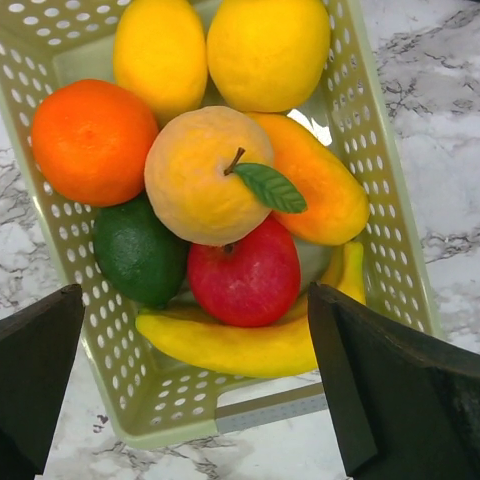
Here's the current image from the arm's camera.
From the tips of the fingers, how far is it to the pale green basket seen at x=41, y=45?
23.7 cm
From the tips of the fingers, how far is it to the orange seen at x=94, y=132?
11.7 cm
